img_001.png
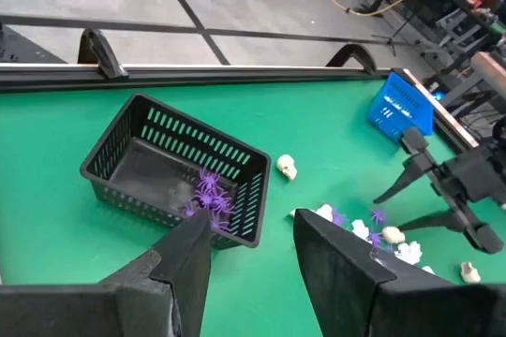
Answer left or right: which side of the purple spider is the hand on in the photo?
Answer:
Left.
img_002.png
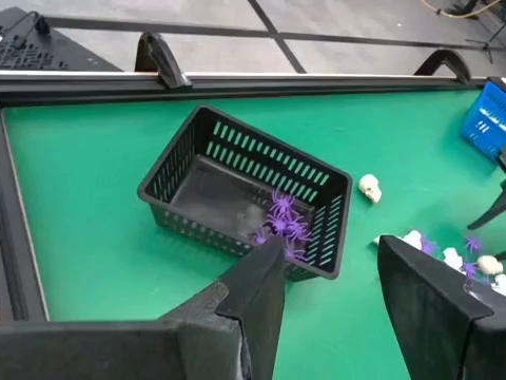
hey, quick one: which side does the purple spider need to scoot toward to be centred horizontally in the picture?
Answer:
Left.
